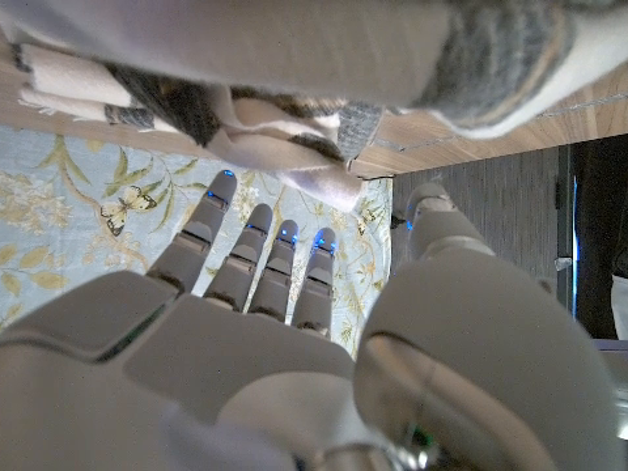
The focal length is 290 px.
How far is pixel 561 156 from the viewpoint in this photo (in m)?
1.523

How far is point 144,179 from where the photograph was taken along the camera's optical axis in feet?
1.540

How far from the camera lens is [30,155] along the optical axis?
0.365 metres

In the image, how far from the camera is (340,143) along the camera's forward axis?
18.9 cm

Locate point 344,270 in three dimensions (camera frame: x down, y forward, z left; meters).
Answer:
(0.097, 0.875, -0.086)

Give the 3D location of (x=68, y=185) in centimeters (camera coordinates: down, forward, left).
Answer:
(-6.8, 39.5, 35.8)

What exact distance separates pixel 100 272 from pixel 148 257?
7.3 centimetres

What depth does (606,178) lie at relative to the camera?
1.307 meters

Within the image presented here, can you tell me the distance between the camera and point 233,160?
0.144m

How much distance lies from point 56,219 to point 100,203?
5.8 cm

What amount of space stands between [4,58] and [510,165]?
1964 millimetres

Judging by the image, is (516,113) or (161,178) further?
(161,178)

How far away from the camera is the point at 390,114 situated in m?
0.393

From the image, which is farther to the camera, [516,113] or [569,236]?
[569,236]

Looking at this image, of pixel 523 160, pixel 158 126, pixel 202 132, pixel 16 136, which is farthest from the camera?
pixel 523 160

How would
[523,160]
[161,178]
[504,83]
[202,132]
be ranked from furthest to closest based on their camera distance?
[523,160] > [161,178] > [202,132] > [504,83]

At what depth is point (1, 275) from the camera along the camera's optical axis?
13.38 inches

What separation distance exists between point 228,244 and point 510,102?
0.552 meters

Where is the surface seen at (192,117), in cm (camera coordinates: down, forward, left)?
(-5.0, 13.1, 5.6)

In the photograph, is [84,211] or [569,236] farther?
[569,236]

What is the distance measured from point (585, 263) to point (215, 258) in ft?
5.335

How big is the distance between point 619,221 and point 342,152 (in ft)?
5.426

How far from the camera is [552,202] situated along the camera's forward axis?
155.2 cm
